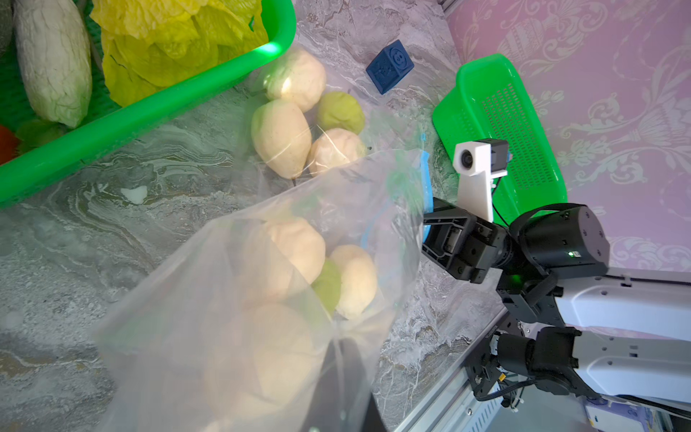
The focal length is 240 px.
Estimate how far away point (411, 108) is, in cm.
50.2
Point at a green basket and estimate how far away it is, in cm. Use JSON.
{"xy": [113, 125], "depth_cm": 17.3}
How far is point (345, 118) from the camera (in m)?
0.34
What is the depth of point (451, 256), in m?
0.27
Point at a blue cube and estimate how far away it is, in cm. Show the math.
Location: (392, 65)
Edge pixels: (380, 52), (399, 80)
Size in pixels = sqrt((399 - 380)**2 + (80 - 52)**2) = 34 px
Actual size ~ 5.6 cm
Distance = focal length * actual size / size in pixels = 240 * 5.6 / 34 = 39.5 cm
